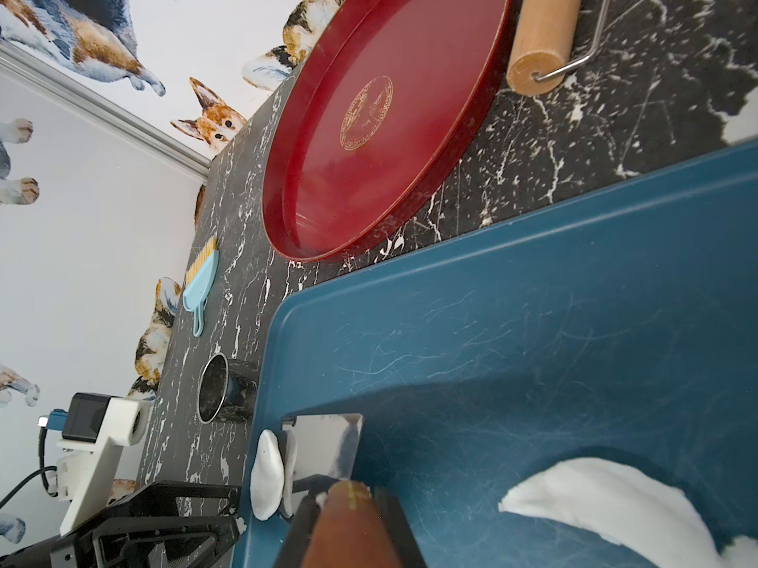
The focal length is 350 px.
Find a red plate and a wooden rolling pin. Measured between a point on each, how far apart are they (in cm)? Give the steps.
Red plate: at (397, 82), depth ~ 31.8 cm
Wooden rolling pin: at (545, 27), depth ~ 18.4 cm
Offset across the image ~ 8.2 cm
Depth offset = 31.8 - 18.4 = 13.4 cm
Total distance = sqrt(offset across the image**2 + depth offset**2) = sqrt(8.2**2 + 13.4**2) = 15.7 cm
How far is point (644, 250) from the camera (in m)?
0.147
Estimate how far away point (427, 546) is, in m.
0.181
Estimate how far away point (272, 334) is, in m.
0.355
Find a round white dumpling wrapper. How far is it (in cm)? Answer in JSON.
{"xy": [266, 470], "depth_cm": 29.5}
